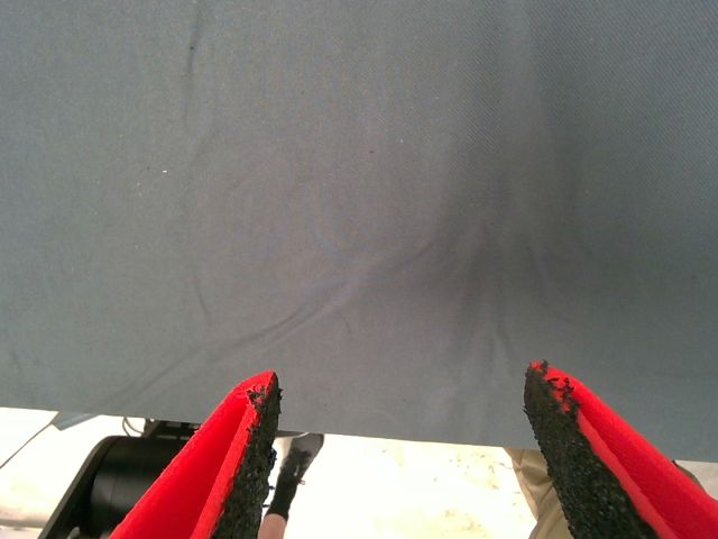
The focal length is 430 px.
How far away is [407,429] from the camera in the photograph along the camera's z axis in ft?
0.927

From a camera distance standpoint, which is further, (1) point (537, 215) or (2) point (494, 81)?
(1) point (537, 215)

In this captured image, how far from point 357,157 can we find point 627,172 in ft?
0.420

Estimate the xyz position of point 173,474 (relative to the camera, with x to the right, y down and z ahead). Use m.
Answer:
(-0.029, 0.032, 0.064)

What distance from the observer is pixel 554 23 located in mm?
175

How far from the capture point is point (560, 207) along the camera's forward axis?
0.211 metres

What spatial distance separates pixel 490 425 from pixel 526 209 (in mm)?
147

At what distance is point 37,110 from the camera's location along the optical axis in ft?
0.642

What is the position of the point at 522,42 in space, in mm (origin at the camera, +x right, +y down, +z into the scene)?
(65, -93, 178)

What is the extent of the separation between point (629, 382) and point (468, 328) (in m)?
0.109

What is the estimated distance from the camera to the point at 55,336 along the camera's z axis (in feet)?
0.835

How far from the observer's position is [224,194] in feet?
0.697

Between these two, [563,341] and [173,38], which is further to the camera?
[563,341]

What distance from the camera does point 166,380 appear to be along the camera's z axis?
0.881ft

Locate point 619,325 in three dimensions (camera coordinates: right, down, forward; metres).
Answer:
(0.144, 0.034, 0.242)

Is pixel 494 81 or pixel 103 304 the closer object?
pixel 494 81

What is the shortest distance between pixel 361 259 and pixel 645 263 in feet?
0.487

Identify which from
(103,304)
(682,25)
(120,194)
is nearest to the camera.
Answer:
(682,25)

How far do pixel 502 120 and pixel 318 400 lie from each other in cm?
19.4

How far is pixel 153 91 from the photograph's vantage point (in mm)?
191

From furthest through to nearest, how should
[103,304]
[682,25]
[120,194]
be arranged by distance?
[103,304] → [120,194] → [682,25]

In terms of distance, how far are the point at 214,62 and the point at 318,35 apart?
1.82 inches

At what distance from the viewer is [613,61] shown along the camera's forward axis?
0.594 feet
